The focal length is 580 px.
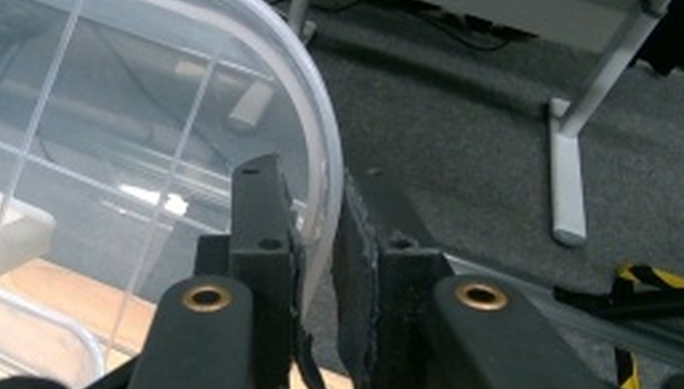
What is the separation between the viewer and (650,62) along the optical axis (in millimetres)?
1880

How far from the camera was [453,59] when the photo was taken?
1723 mm

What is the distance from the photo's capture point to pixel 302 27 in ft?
4.93

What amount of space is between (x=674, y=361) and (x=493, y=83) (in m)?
0.81

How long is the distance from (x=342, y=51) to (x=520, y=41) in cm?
60.7

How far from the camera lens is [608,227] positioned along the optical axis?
55.84 inches

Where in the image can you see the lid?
[323,126]

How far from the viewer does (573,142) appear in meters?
1.53

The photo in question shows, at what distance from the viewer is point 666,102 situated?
5.964ft

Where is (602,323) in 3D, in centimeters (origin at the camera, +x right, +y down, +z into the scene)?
(49.7, 24.7, 121.3)

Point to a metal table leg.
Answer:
(565,155)

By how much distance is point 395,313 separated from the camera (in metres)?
0.08

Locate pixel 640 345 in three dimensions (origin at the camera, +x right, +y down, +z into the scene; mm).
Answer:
(561, 285, 1208)

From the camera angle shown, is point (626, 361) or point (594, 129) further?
point (594, 129)

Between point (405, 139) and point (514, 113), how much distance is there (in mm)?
358

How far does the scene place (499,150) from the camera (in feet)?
4.93

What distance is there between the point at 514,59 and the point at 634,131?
375mm

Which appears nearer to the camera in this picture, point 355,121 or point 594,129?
point 355,121

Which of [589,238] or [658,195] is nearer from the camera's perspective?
[589,238]
